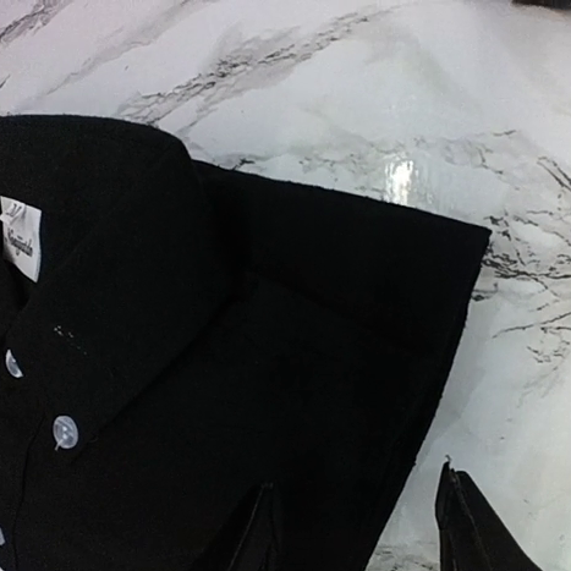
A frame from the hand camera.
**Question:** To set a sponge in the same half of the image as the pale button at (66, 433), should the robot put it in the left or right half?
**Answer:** left

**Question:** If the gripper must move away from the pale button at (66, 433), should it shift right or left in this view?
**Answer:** right

